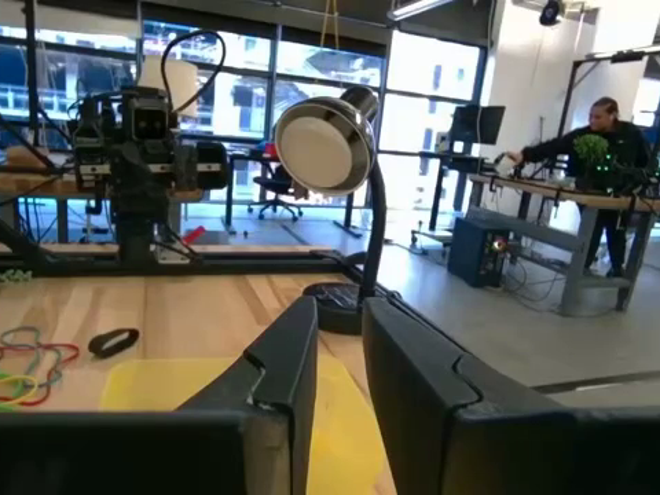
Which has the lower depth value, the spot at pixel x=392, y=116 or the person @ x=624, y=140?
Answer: The person @ x=624, y=140.
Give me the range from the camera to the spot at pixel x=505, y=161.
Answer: Approx. 3.684 metres.
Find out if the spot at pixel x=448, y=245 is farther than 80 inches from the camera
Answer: Yes.
